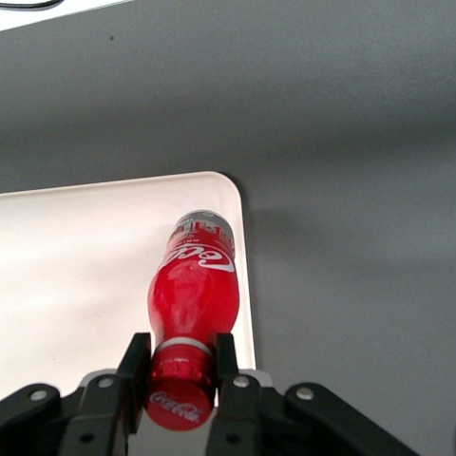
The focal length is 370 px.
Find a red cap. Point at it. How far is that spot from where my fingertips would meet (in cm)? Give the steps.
Where the fingertips would meet: pixel (178, 354), depth ~ 15.5 cm
Red cap: pixel (178, 404), depth ~ 12.6 cm
Ahead = object depth - fingertip depth = 12.6 - 15.5 = -2.9 cm
Right of the fingertips ~ 0.2 cm
Down from the fingertips ~ 0.7 cm
Straight-line distance = sqrt(ahead**2 + right**2 + down**2) = sqrt((-2.9)**2 + 0.2**2 + 0.7**2) = 3.0 cm
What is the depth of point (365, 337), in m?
0.40
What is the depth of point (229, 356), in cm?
12.7
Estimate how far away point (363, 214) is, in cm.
38.4
